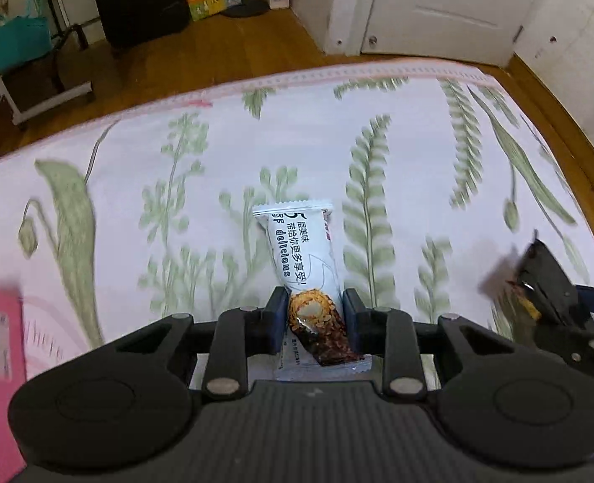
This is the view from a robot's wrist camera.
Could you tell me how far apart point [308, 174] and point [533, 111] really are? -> Around 148.2cm.
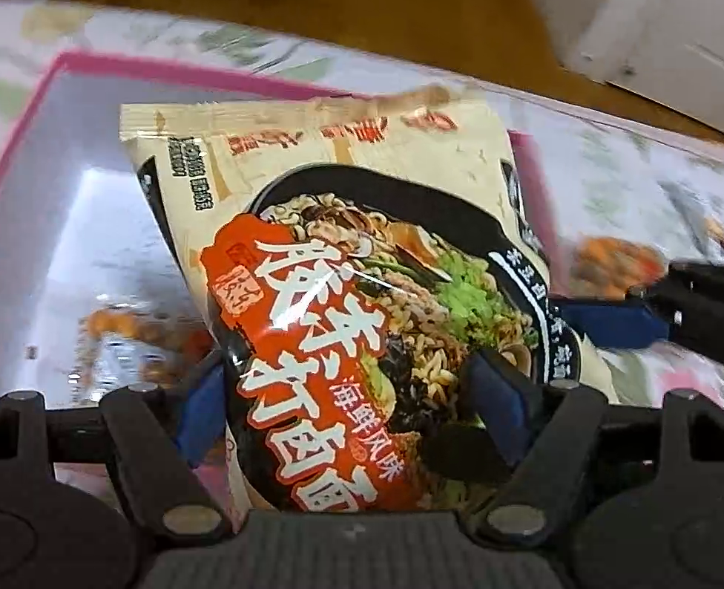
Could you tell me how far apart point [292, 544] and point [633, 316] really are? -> Around 17.0cm.
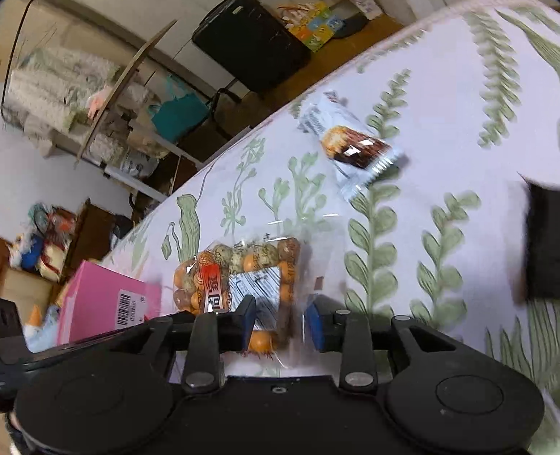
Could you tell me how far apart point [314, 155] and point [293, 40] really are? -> Around 129.1cm.
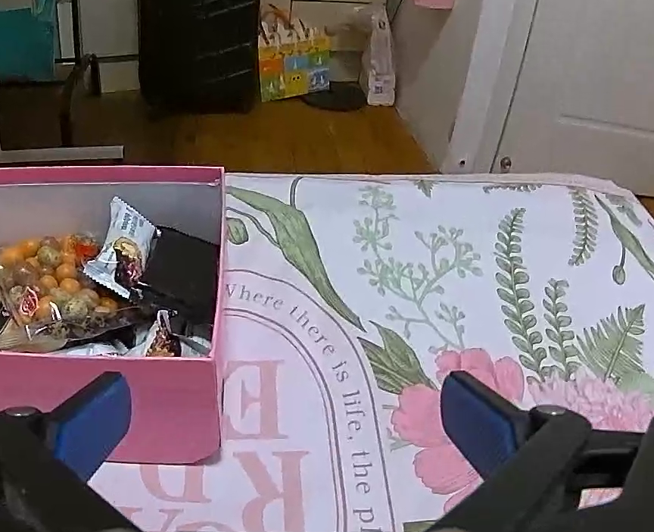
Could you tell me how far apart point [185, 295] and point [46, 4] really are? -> Around 141.3cm.
